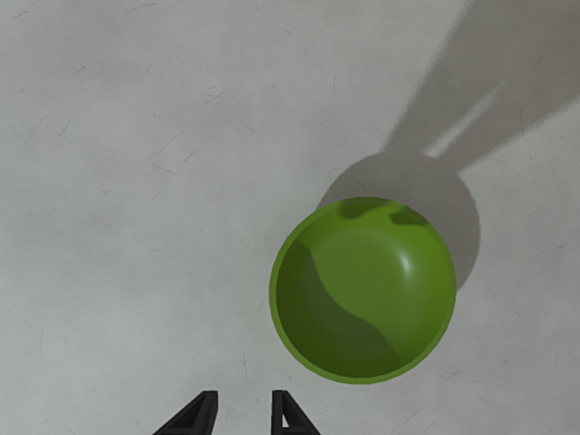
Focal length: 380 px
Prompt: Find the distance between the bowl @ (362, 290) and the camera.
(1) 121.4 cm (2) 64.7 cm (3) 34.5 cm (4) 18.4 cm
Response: 4

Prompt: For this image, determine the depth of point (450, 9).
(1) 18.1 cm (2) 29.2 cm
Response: 1

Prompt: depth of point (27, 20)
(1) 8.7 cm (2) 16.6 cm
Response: 2

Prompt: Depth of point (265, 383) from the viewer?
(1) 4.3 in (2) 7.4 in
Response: 2

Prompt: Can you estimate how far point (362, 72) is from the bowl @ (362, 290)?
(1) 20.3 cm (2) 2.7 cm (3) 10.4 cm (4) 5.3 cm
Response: 3

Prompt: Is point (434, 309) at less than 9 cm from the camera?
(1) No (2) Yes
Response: 1

